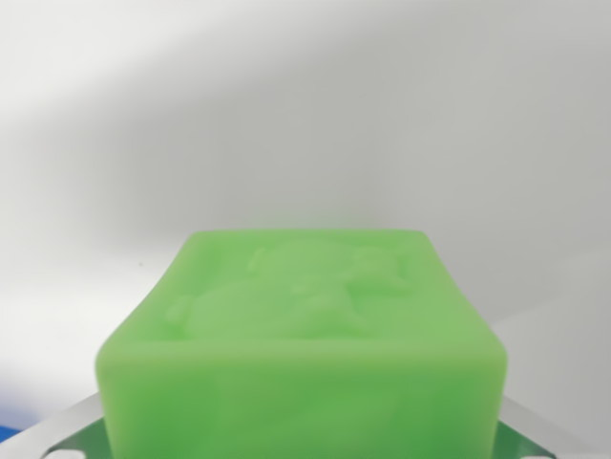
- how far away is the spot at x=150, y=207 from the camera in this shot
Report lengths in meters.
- 0.130 meters
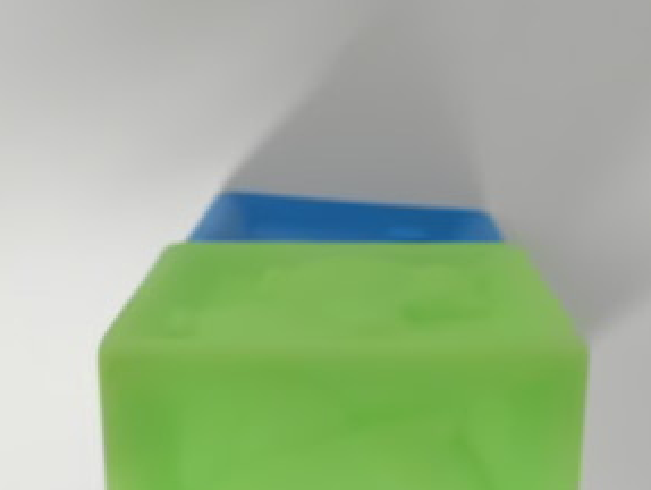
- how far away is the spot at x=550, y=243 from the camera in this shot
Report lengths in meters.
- 0.227 meters
